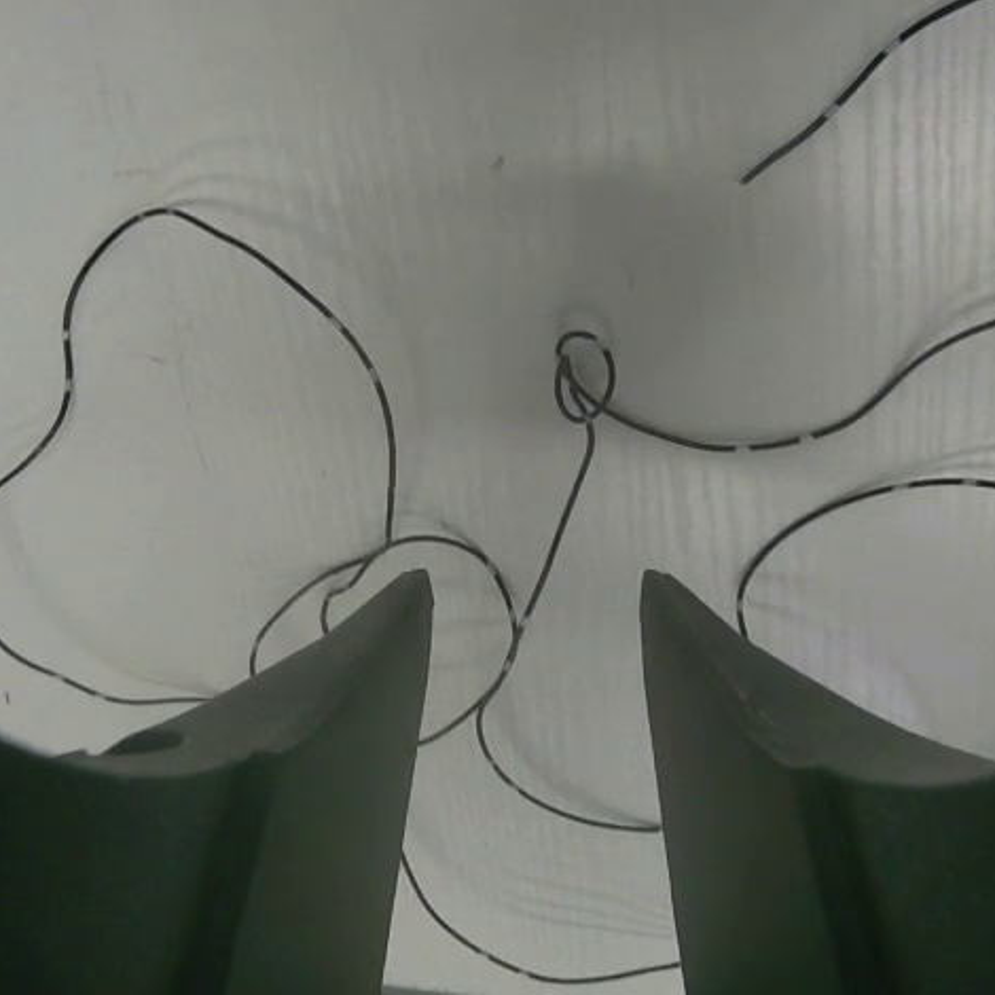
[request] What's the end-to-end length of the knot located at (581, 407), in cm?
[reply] About 2 centimeters.
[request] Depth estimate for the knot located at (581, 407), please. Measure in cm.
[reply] About 19 centimeters.
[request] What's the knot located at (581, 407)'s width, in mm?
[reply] About 14 millimeters.
